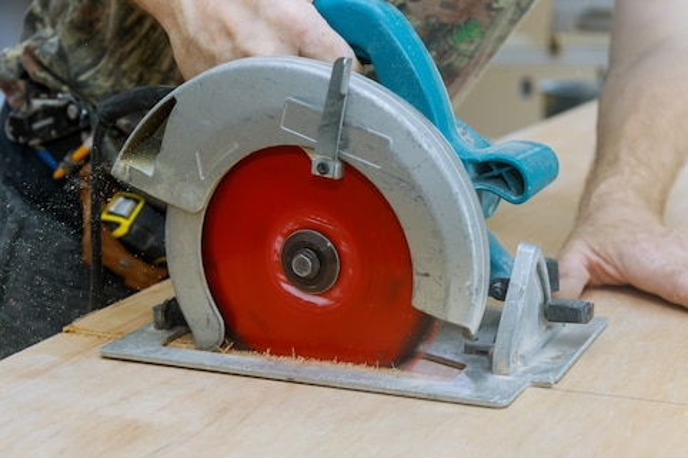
<question>What's the z-distance of the saw blade at (309, 263) from the camera? (in m)</question>
<answer>0.925</answer>
